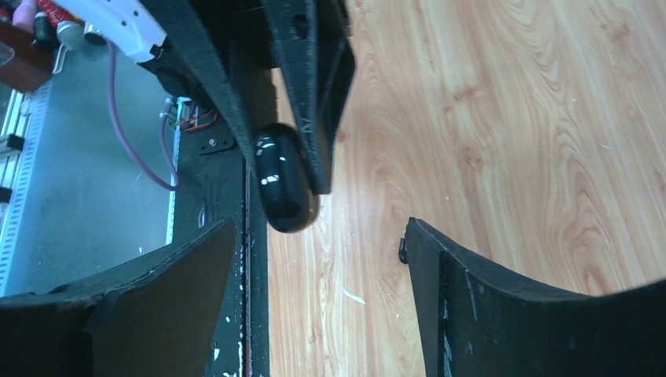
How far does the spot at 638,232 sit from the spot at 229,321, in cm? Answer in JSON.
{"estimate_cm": 47.0}
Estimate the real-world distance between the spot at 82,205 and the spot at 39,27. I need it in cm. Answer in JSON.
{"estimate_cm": 44.8}
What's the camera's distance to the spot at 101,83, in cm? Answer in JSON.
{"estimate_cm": 65.7}
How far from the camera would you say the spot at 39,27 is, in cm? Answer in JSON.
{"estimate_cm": 72.1}
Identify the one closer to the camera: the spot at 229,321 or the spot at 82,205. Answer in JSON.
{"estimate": "spot at 229,321"}
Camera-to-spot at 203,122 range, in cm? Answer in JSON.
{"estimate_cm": 54.3}
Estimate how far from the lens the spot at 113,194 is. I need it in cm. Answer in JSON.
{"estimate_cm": 56.3}
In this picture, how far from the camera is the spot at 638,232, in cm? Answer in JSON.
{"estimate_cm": 33.4}
